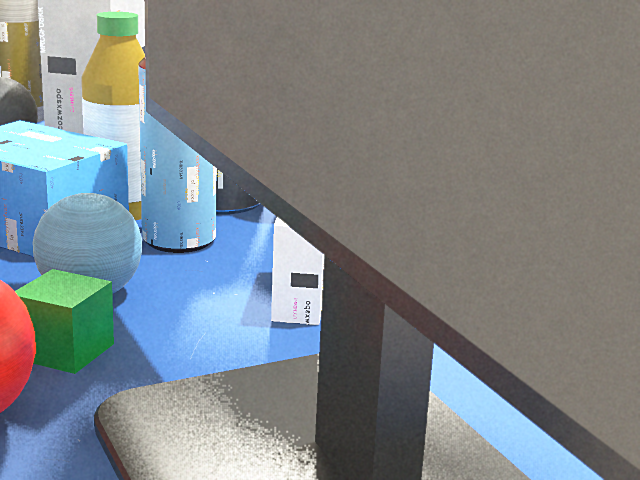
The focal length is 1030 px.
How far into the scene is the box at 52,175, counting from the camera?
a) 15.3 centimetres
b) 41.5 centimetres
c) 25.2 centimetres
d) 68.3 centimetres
d)
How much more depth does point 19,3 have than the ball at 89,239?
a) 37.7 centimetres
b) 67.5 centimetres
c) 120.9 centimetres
a)
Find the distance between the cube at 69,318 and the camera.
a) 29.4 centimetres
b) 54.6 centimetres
b)
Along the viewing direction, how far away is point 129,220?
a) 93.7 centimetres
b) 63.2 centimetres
b)
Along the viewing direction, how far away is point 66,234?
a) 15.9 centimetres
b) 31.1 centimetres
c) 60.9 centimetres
c)
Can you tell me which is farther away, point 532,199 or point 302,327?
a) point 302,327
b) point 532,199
a)
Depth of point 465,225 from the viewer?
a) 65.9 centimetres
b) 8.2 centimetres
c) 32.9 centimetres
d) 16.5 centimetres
c)
